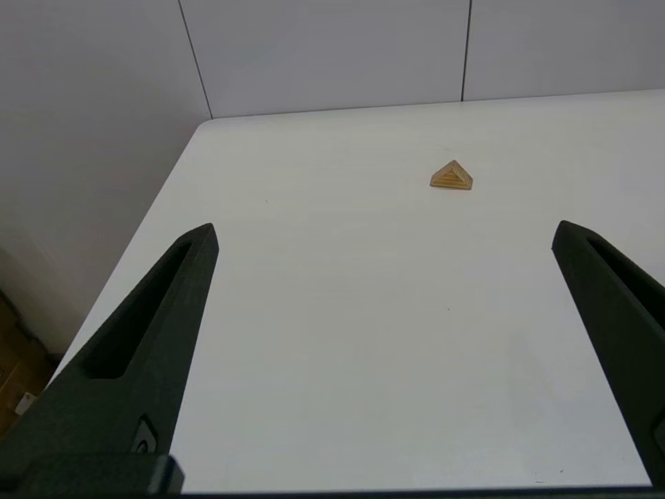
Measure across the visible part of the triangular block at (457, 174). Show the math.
Real span ≈ 4.2 cm
Edge pixels: (434, 173), (470, 176)
Span in the image = √((470 − 434)² + (176 − 173)²) = 36 px
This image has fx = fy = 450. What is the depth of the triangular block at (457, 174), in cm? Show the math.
Distance = focal length × real span ÷ span in the image = 450 × 4.2 ÷ 36 = 52.5 cm
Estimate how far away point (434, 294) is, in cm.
39.5
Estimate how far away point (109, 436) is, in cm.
6.1
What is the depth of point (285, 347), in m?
0.360
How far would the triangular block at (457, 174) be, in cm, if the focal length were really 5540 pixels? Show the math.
Distance = focal length × real span ÷ span in the image = 5540 × 4.2 ÷ 36 = 646.3 cm
